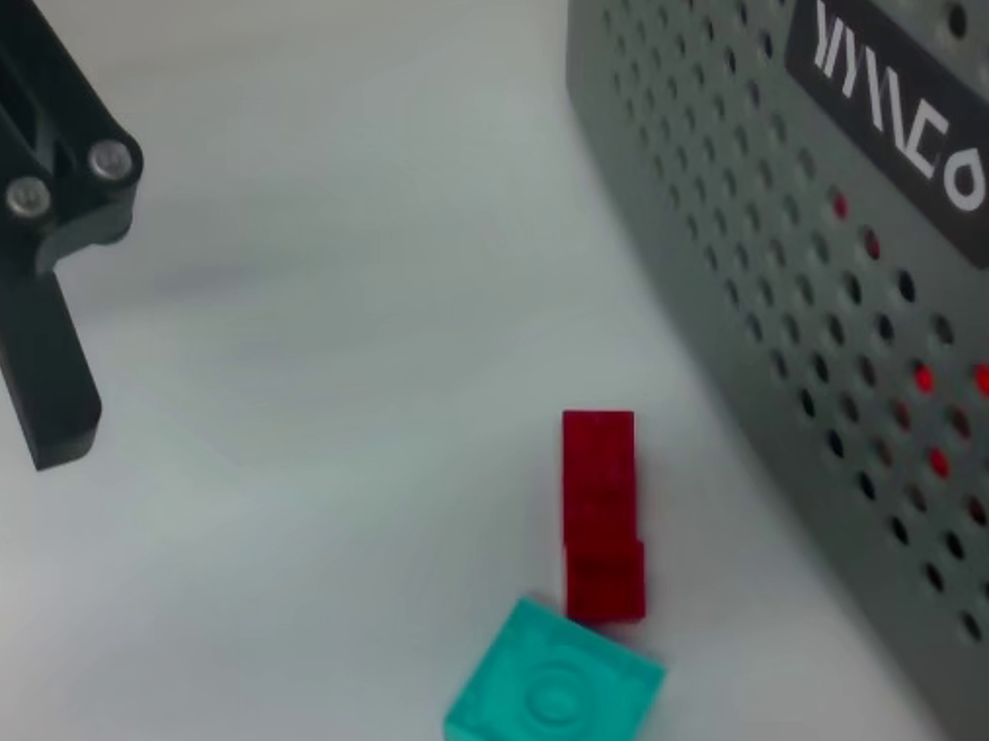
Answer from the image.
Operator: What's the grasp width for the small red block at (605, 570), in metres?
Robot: 0.015
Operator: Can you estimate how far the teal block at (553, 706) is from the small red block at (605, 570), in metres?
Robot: 0.032
